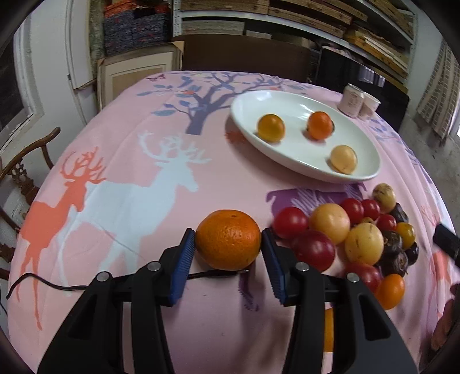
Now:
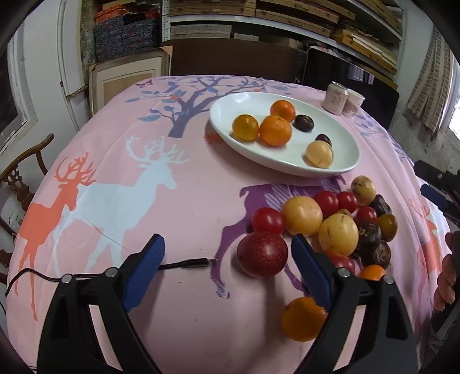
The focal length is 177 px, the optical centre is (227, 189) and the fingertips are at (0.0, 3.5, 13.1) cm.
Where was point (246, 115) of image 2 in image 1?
[272, 115]
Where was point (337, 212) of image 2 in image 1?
[362, 220]
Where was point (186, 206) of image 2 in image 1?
[209, 210]
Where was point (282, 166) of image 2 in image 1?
[309, 170]
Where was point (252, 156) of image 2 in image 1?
[278, 158]
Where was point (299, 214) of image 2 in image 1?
[329, 223]
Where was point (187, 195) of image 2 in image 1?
[210, 198]
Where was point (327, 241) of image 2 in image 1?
[354, 251]
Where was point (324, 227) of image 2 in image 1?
[352, 236]
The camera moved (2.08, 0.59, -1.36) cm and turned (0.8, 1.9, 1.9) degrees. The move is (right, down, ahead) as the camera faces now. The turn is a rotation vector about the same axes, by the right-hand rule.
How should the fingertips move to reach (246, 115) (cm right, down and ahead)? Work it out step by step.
Same point in image 1: (272, 115)
Lens distortion: too large to triangulate
Depth by eye: about 22.9 cm
Right of the camera: about 2.6 cm
Down from the camera: about -10.3 cm
Offset = (right, down, depth) - fingertips = (2.6, -10.3, 22.9) - (0.0, 3.5, 13.1) = (2.6, -13.8, 9.8) cm
If I closed now, would that point be between the fingertips? no
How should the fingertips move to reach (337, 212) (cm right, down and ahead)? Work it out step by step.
Same point in image 1: (362, 220)
Lens distortion: too large to triangulate
Depth by eye: about 16.6 cm
Right of the camera: about 12.0 cm
Down from the camera: about 2.4 cm
Offset = (right, down, depth) - fingertips = (12.0, 2.4, 16.6) - (0.0, 3.5, 13.1) = (12.0, -1.1, 3.5) cm
If I closed now, would that point be between the fingertips? no
